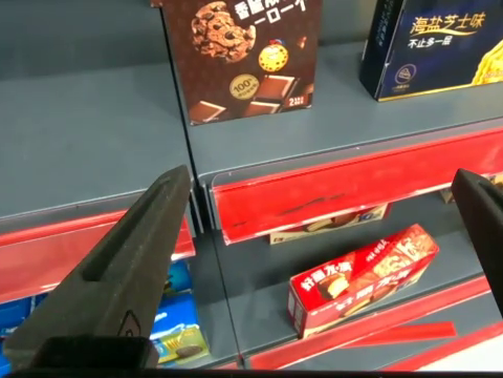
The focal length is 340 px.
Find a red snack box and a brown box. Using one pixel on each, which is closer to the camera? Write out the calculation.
Red snack box: pixel (334, 289), depth ≈ 46.2 cm
Brown box: pixel (243, 41), depth ≈ 18.6 cm
Compare the depths: 18.6 < 46.2
Answer: brown box
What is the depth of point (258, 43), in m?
0.189
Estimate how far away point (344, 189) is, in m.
0.214
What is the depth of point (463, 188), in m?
0.117
